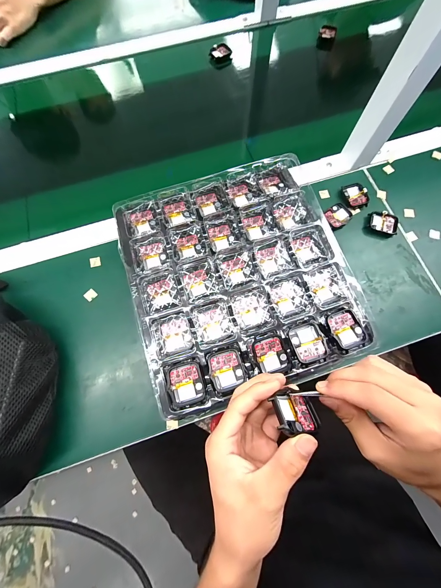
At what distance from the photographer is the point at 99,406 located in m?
0.328

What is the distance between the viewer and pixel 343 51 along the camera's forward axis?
92.9 cm

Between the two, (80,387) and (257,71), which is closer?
(80,387)

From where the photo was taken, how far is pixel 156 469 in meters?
0.491

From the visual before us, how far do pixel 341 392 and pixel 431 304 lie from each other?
279 millimetres

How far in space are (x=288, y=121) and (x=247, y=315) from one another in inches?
51.55

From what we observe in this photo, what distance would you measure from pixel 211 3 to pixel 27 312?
34.70 inches

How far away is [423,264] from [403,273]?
0.121 ft

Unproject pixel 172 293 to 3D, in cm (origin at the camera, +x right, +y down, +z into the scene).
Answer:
(-5.9, -0.1, 29.8)

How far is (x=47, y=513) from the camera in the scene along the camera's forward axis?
84.5 centimetres

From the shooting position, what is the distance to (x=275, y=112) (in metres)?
1.209

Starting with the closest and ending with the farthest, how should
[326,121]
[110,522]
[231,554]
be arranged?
[231,554]
[326,121]
[110,522]

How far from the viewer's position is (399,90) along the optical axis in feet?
1.000

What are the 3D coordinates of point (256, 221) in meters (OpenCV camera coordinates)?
(0.051, -0.103, 0.339)

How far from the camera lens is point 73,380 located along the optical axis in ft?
1.095

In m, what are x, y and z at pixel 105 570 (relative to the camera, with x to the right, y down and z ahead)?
(-0.395, 0.948, 0.825)

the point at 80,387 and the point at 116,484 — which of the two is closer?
the point at 80,387

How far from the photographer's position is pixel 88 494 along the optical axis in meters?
0.879

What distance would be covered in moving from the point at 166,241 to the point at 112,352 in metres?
0.180

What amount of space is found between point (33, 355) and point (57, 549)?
1.015 metres

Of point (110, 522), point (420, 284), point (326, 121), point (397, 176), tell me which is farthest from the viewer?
point (110, 522)

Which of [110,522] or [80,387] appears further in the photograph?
[110,522]

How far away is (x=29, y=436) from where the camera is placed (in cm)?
27.5
